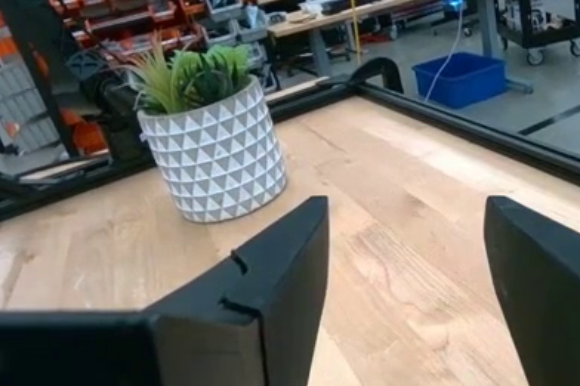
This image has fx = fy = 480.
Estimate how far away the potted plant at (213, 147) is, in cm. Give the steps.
Actual span ≈ 17.8 cm
Endpoints: (183, 50), (236, 217)
Span in the image = √((236 − 183)² + (217 − 50)²) = 175 px
Depth = focal length × actual span / span in the image = 480 × 17.8 / 175 = 48.8 cm
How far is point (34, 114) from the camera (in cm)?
239.4
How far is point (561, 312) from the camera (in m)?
0.072
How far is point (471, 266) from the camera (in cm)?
35.3
